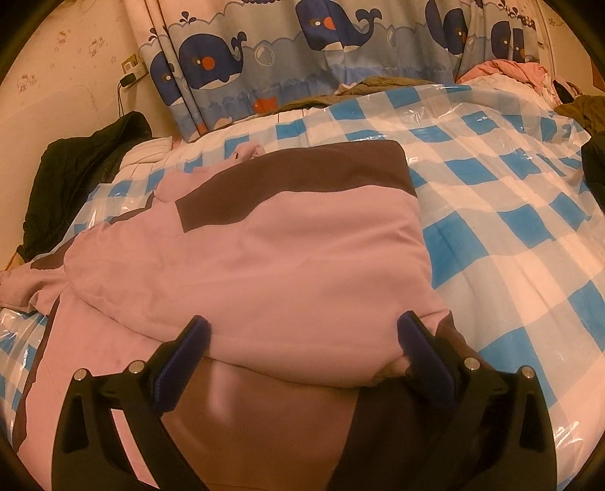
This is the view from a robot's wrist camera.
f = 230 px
Please tell me the depth of the spot at pixel 162,77 as seen from the camera.
The spot at pixel 162,77 sits about 48.3 centimetres away.
distance camera the spot at pixel 373,223
Estimated at 14.3 centimetres.
Between the spot at pixel 405,221 and the spot at pixel 318,338, how far is it?
Roughly 9.1 centimetres in a straight line.
Given the spot at pixel 318,338 and the spot at pixel 430,365, return the one farther from the camera.
The spot at pixel 318,338 sits farther back.
At what distance from the camera does the spot at pixel 255,77 appear?
Around 57.5 centimetres.
Given the spot at pixel 405,221 and the spot at pixel 359,386, return the one closer to the camera.
That's the spot at pixel 359,386.
